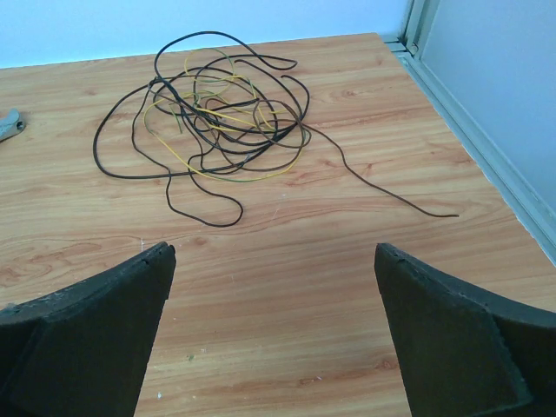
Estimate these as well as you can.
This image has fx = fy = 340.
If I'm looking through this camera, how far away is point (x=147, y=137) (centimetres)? 35.8
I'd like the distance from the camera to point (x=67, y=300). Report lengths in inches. 3.3
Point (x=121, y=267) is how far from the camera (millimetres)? 110
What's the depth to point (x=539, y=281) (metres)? 0.240
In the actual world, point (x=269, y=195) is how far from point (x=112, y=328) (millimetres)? 214
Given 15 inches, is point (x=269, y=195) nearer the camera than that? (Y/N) Y.
